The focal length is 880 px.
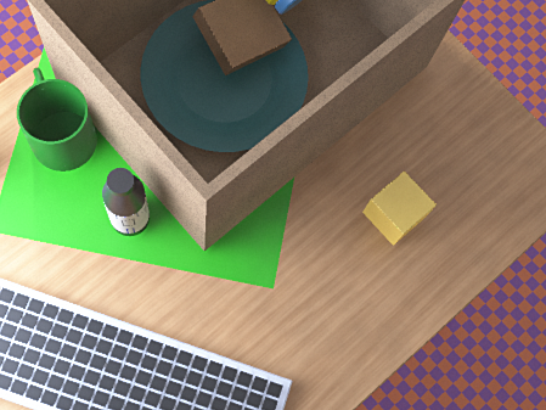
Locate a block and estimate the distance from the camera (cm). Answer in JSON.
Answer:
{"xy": [399, 207], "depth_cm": 108.1}

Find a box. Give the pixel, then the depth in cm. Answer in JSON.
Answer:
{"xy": [241, 28], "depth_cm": 112.5}

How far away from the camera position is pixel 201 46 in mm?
1177

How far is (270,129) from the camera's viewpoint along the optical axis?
1138 millimetres

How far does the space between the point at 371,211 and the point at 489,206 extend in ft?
0.547

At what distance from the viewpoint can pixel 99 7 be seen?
1.045 m

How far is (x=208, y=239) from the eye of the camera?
106.0cm

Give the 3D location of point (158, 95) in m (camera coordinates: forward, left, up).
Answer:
(1.141, 0.149, 0.143)

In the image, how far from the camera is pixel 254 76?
1.171 meters

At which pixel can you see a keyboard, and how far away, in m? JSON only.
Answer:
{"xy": [103, 375], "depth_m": 1.034}

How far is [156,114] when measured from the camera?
1.127m

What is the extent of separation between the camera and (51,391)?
3.369ft

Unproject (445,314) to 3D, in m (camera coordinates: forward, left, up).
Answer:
(1.107, -0.217, -0.138)

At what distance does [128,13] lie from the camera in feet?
3.647
